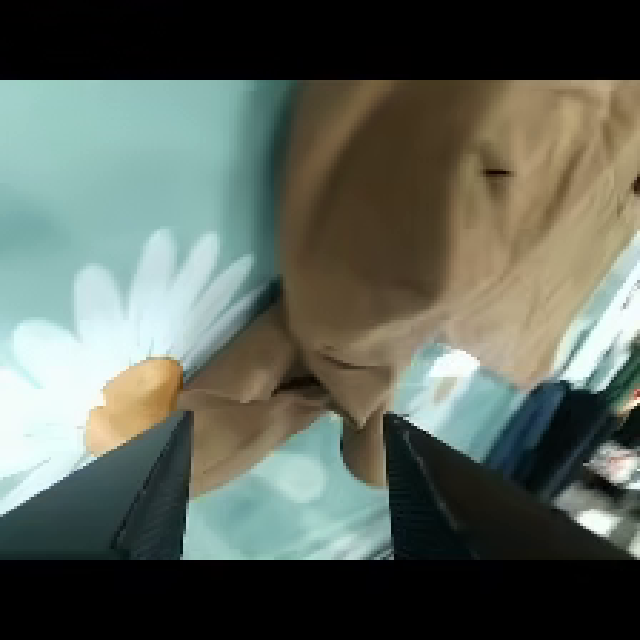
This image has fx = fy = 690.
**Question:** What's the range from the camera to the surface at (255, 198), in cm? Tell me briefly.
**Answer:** The surface at (255, 198) lies at roughly 21.5 centimeters from the camera.

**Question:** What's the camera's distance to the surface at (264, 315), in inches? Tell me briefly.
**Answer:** The surface at (264, 315) has a depth from the camera of 9.8 inches.

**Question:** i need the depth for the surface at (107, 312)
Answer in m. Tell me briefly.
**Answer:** The depth of the surface at (107, 312) is 0.186 meters.

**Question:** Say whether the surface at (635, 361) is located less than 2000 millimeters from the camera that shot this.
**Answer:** Yes.

